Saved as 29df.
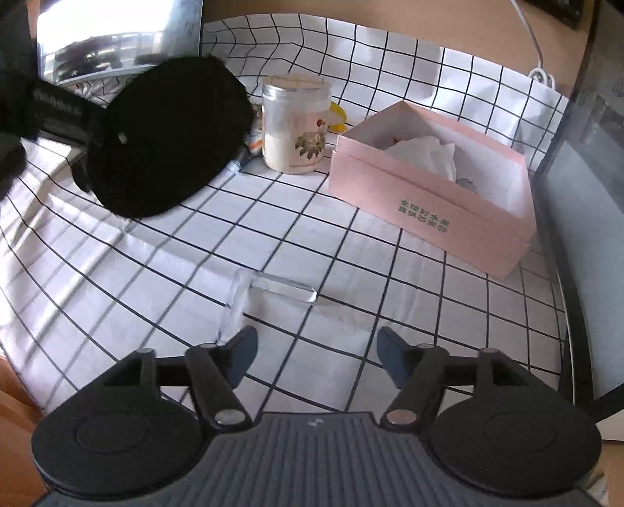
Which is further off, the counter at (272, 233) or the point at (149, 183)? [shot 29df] the counter at (272, 233)
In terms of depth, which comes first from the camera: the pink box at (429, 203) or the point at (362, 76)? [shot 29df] the pink box at (429, 203)
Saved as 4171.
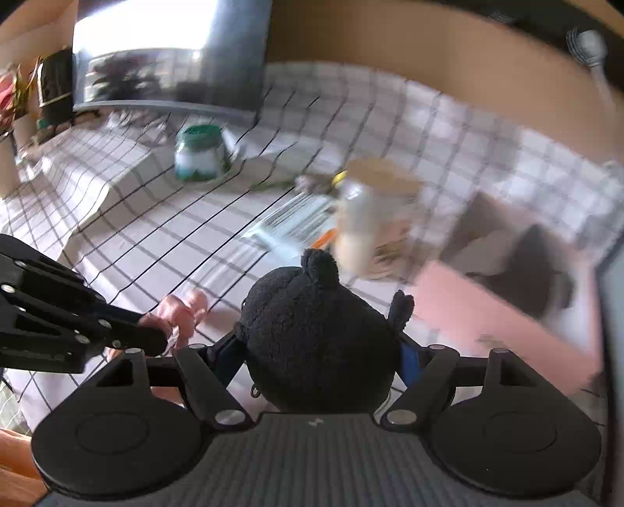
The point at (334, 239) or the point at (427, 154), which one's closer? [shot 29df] the point at (334, 239)
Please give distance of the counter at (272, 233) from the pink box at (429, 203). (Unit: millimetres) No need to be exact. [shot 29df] ~140 millimeters
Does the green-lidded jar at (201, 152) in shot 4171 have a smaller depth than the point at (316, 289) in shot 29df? no
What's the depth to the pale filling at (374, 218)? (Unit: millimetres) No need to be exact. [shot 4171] ~243 millimeters
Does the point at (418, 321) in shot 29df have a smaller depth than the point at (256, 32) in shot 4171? yes
